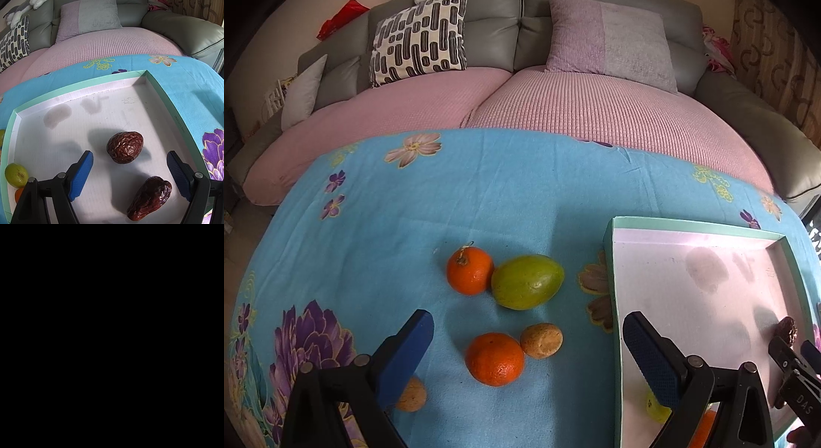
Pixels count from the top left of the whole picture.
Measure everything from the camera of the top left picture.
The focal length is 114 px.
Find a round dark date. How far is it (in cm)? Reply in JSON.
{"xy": [125, 147], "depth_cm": 11.1}
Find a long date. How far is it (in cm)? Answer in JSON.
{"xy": [150, 197], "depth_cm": 8.3}
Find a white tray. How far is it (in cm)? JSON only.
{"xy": [159, 85], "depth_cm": 16.3}
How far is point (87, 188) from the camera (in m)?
0.111
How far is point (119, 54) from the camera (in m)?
0.315
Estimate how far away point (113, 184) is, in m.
0.116
